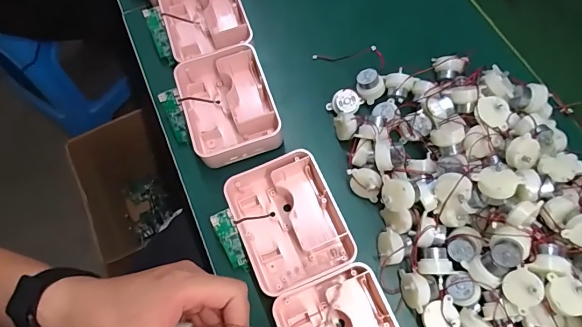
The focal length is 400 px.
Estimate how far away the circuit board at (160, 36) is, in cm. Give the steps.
Endpoints: (150, 7), (170, 66)
Physical size ≈ 7.9 cm
Apparent size = √((170 - 150)² + (66 - 7)²) = 62 px
Distance = focal length × physical size / apparent size = 400 × 7.9 / 62 = 51.0 cm
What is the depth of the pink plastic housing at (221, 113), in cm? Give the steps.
Endpoints: (210, 53), (245, 159)
Physical size ≈ 13.0 cm
Apparent size = √((245 - 210)² + (159 - 53)²) = 112 px
Distance = focal length × physical size / apparent size = 400 × 13.0 / 112 = 46.4 cm
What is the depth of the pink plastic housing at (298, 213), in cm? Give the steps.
Endpoints: (261, 164), (313, 280)
Physical size ≈ 13.1 cm
Apparent size = √((313 - 261)² + (280 - 164)²) = 127 px
Distance = focal length × physical size / apparent size = 400 × 13.1 / 127 = 41.3 cm
